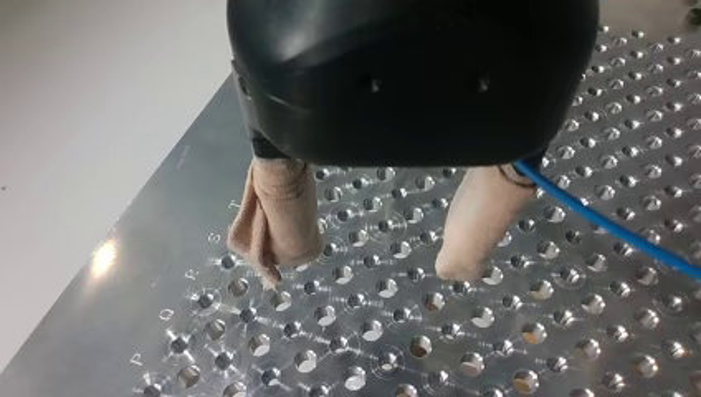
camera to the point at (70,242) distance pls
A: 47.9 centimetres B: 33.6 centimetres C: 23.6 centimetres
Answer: C
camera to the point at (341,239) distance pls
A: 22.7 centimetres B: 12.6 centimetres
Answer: A
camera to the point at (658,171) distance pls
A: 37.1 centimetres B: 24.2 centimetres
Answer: B
